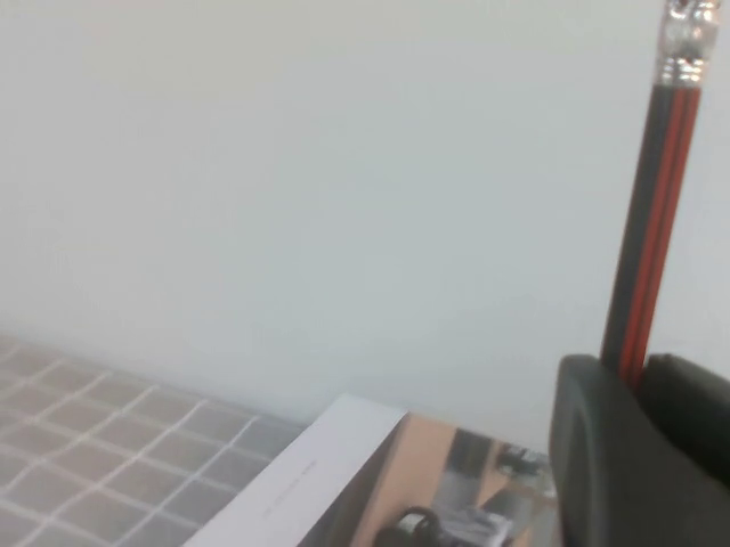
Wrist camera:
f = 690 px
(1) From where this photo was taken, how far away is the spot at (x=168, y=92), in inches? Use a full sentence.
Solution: The spot at (x=168, y=92) lies at roughly 19.8 inches from the camera.
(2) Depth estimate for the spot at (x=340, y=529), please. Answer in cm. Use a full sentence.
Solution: Seen from the camera, the spot at (x=340, y=529) lies at a depth of 35.6 centimetres.
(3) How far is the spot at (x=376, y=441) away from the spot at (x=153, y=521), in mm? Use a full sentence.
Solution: The spot at (x=376, y=441) and the spot at (x=153, y=521) are 149 millimetres apart.
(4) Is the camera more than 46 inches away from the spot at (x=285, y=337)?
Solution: No
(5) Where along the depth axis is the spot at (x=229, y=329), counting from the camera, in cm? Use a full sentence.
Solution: In camera coordinates, the spot at (x=229, y=329) has a depth of 55.2 centimetres.
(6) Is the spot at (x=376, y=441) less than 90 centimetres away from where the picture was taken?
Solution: Yes
